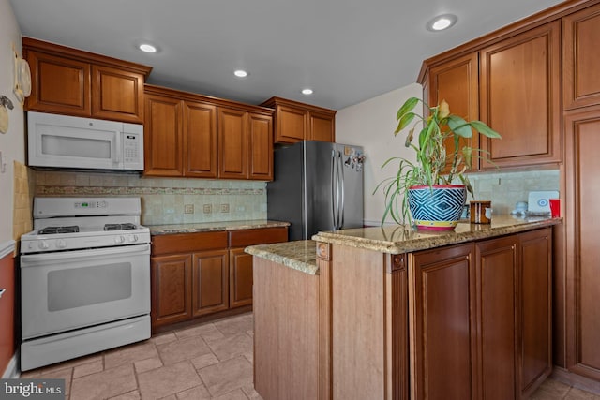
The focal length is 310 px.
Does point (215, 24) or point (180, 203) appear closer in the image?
point (215, 24)

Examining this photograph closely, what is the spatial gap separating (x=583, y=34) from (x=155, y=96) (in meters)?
3.25

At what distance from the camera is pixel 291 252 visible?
1.54 metres

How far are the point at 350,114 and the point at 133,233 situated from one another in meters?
2.82

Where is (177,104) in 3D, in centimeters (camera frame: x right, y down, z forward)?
(-121, -94, 302)

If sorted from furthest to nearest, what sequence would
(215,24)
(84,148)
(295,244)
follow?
(84,148) → (215,24) → (295,244)

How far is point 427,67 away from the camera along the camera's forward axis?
8.71 ft

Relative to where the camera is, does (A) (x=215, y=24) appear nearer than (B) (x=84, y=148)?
Yes

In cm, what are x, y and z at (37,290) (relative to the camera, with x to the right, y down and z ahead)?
(-179, 62, 208)

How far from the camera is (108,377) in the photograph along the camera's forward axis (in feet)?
6.63

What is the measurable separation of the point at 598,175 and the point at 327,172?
87.8 inches

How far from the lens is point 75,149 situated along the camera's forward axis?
2.45 metres

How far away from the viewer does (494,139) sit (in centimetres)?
219

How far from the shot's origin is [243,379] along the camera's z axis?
1.98 meters

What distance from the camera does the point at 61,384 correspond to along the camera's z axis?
1873 mm

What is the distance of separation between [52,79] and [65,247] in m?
1.30

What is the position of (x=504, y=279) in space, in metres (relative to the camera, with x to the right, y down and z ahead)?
(0.97, 0.38, 1.45)

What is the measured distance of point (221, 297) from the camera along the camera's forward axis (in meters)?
3.02

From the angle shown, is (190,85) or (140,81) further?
(190,85)

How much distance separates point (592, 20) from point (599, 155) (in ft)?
2.63

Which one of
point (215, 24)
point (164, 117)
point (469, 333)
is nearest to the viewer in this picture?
point (469, 333)

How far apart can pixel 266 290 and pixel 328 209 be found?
2.00 metres

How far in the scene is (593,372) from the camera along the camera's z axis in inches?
72.7
